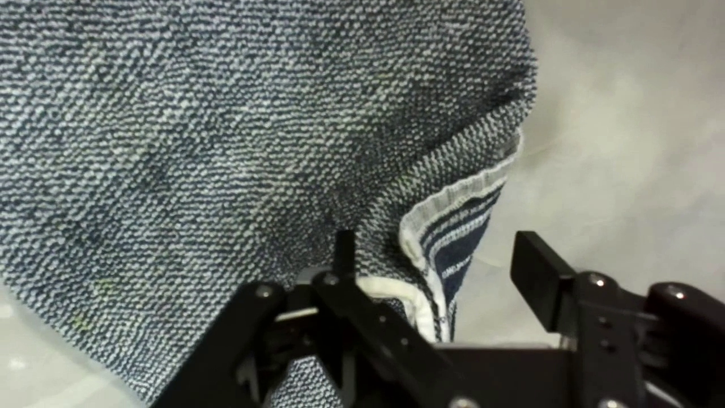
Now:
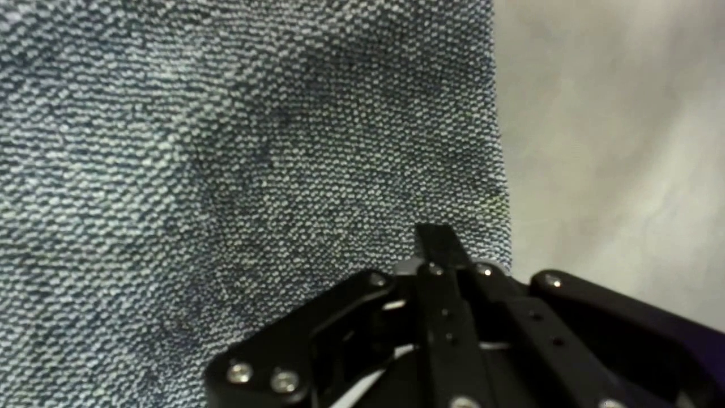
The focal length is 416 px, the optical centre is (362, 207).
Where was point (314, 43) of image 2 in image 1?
[355, 125]
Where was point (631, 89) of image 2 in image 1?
[703, 70]
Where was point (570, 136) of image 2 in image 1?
[629, 133]
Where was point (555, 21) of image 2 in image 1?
[602, 24]
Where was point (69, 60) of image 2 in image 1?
[176, 175]
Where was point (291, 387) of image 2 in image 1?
on the gripper
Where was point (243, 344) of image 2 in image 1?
on the gripper
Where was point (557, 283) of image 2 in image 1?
on the gripper
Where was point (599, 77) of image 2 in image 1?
[661, 67]
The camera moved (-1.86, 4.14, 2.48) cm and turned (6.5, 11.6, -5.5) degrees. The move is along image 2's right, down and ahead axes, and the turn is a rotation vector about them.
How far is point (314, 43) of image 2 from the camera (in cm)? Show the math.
Match in image 1: (355, 125)
Lens distortion: small
Without the rotation = (355, 125) rotated by (-6.5, -11.6, 5.5) degrees = (276, 168)
Parallax in y = 168 - 43 = 125 px
Pixels from centre = 168 - 207 = -39 px
Depth = (focal length · move down - pixels from centre · move ahead) / parallax = (416 · 4.14 - (-39) · 2.48) / 125 = (1722.24 - (-96.72)) / 125 = 1818.96 / 125 = 14.6 cm
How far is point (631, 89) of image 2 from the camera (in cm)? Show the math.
Match in image 1: (703, 70)
Lens distortion: small
Without the rotation = (703, 70) rotated by (-6.5, -11.6, 5.5) degrees = (582, 159)
Parallax in y = 159 - 89 = 70 px
Pixels from centre = 159 - 207 = -48 px
Depth = (focal length · move down - pixels from centre · move ahead) / parallax = (416 · 4.14 - (-48) · 2.48) / 70 = (1722.24 - (-119.04)) / 70 = 1841.28 / 70 = 26.3 cm
